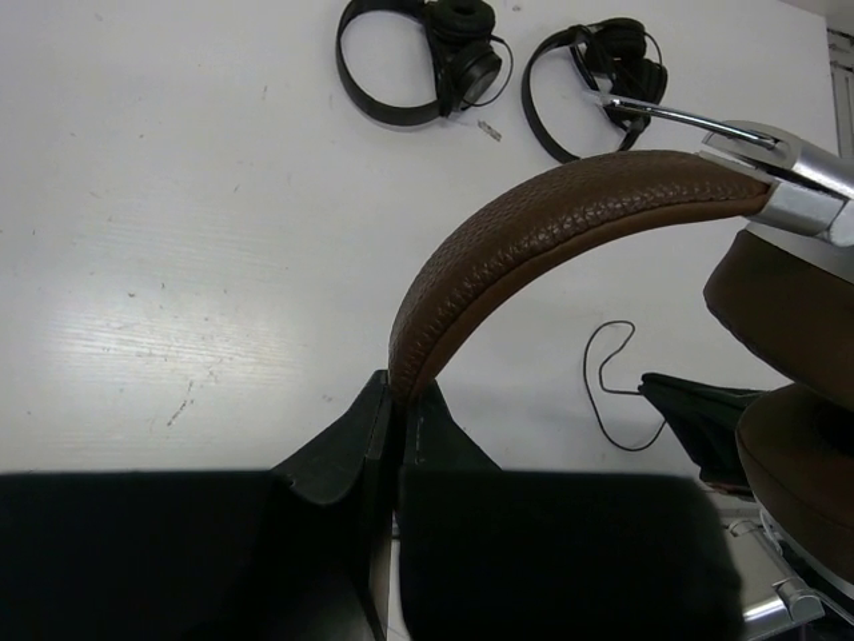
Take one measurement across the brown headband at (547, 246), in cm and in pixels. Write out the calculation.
Real size ≈ 7.1 cm
Edge pixels: (391, 332), (707, 160)
Size in the image = √((707 - 391)² + (332 - 160)²) = 360 px
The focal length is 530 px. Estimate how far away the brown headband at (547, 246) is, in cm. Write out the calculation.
Distance from the camera = focal length · real size / size in the image = 530 · 7.1 / 360 = 10.5 cm
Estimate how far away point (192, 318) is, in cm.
45.7
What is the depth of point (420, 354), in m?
0.108
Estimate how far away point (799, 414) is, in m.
0.154
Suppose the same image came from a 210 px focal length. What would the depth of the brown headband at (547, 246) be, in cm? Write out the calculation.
Distance from the camera = focal length · real size / size in the image = 210 · 7.1 / 360 = 4.1 cm
